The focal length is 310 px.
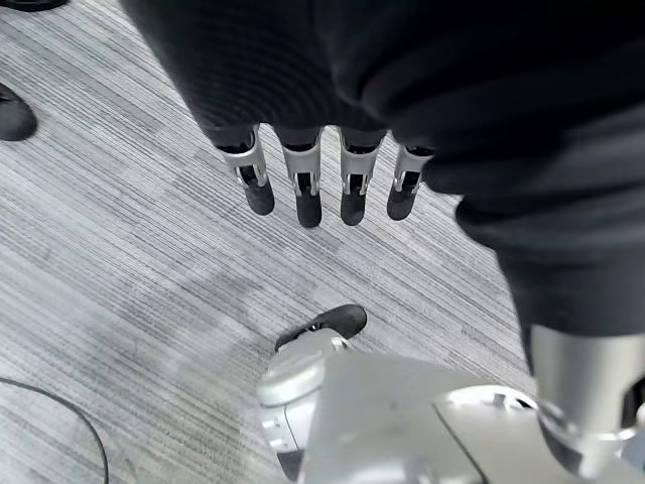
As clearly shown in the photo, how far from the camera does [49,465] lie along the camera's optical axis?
0.471m

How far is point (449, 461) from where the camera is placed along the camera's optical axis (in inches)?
4.64

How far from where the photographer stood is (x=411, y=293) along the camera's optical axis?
0.597 metres

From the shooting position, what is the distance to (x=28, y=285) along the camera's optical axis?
49.9 centimetres

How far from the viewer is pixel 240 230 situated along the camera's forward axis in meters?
0.562

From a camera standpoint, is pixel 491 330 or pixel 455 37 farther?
pixel 491 330

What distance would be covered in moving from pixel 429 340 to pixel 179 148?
57.1 cm

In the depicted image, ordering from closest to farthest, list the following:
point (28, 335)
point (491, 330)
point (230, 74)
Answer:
1. point (230, 74)
2. point (28, 335)
3. point (491, 330)

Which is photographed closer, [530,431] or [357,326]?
[530,431]

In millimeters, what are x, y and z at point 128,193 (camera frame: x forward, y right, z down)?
(538, -342, -114)

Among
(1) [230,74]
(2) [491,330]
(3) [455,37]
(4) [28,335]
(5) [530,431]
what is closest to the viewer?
(3) [455,37]

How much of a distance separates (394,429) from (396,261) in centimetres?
47.7

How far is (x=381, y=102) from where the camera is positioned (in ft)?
0.207

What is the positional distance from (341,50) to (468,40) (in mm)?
23

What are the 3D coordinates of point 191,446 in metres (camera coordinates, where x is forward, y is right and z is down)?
(0.505, -0.219, 0.297)

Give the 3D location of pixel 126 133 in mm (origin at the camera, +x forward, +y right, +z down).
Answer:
(549, -352, -220)

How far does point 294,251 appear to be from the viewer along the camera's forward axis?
573mm

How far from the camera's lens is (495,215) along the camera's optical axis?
6.3 cm

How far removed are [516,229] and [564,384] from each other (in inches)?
1.64

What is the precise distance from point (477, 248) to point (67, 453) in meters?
0.780

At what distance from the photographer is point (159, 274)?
0.530 metres

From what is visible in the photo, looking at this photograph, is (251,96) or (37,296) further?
(37,296)

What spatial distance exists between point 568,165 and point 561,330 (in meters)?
0.036
